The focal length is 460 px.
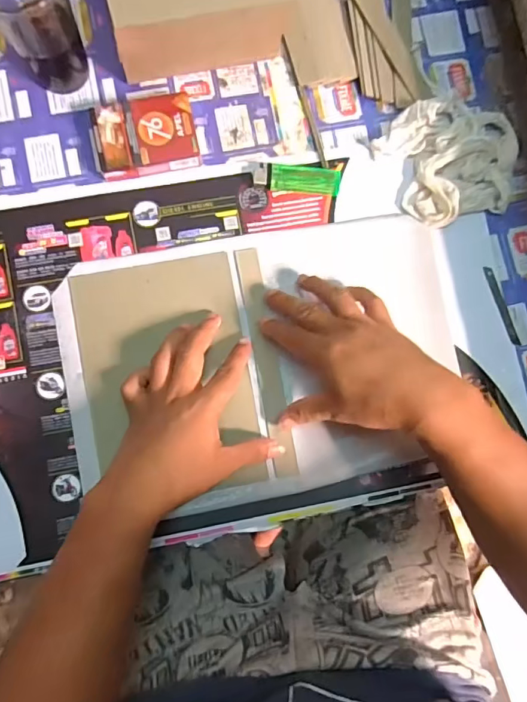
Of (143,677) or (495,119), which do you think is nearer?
(143,677)

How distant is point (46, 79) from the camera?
17.09 inches

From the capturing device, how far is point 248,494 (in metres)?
0.400

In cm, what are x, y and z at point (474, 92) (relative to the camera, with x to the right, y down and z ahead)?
(21.0, -25.6, 47.4)

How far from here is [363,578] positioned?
0.436 metres

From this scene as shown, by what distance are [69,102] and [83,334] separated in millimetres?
221

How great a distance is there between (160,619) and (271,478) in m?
0.171

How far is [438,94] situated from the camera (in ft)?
1.509

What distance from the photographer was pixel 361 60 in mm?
462

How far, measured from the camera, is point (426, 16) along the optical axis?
0.482 meters

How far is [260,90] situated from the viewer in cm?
45.9

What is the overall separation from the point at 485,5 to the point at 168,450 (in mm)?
540

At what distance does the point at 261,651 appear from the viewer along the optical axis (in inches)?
15.51

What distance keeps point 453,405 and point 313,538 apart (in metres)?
0.259

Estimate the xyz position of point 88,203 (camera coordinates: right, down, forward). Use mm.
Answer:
(-160, -134, 433)

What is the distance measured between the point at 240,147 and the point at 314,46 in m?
0.119

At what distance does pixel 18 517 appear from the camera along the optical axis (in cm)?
38.9

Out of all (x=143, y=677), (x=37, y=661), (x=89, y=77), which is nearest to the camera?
(x=37, y=661)

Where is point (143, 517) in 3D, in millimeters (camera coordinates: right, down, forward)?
(-84, 118, 319)

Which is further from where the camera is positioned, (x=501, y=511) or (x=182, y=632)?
(x=182, y=632)

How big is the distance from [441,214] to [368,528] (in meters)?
0.316

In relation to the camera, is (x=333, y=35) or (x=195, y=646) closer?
(x=195, y=646)

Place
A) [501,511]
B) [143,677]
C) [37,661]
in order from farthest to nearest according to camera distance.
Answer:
[143,677]
[501,511]
[37,661]
